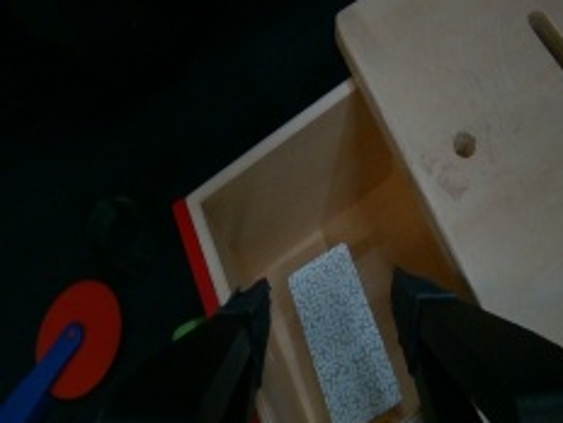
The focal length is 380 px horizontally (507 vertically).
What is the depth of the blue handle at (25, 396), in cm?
22.4
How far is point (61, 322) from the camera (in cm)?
25.5
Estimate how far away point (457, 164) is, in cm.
14.9
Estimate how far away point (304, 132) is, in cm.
18.7
